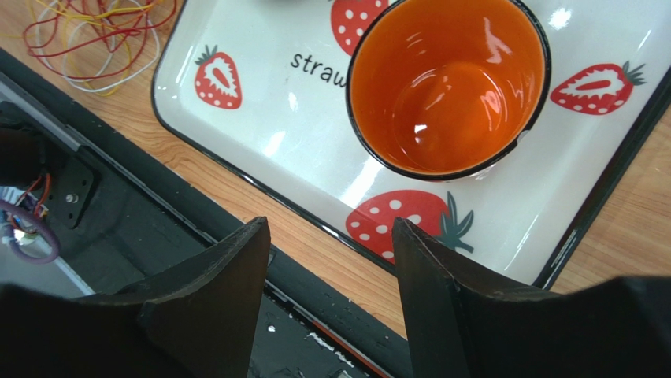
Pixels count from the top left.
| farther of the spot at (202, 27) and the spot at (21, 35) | spot at (21, 35) |
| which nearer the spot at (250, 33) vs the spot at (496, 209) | spot at (496, 209) |
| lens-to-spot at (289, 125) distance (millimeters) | 276 |
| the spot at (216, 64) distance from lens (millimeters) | 305 |
